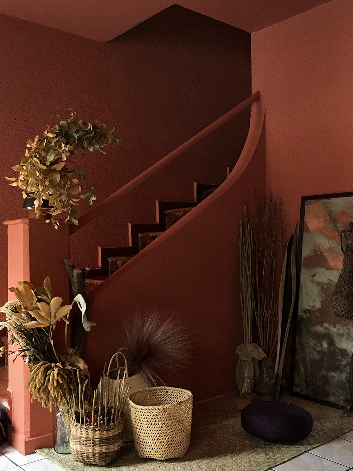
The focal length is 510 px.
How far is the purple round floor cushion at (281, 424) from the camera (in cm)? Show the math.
Opposite edges: (240, 419), (312, 423)
True span ≈ 40.1 cm
Apparent span = √((312 − 240)² + (423 − 419)²) = 72 px
Distance = focal length × true span ÷ apparent span = 510 × 40.1 ÷ 72 = 284.0 cm
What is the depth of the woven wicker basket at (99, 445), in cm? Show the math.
Opposite edges: (69, 442), (122, 442)
True span ≈ 27.1 cm
Apparent span = 122 − 69 = 53 px
Distance = focal length × true span ÷ apparent span = 510 × 27.1 ÷ 53 = 260.8 cm
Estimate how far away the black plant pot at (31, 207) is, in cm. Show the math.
Opposite edges: (22, 206), (52, 206)
True span ≈ 16.7 cm
Apparent span = 52 − 22 = 30 px
Distance = focal length × true span ÷ apparent span = 510 × 16.7 ÷ 30 = 283.9 cm
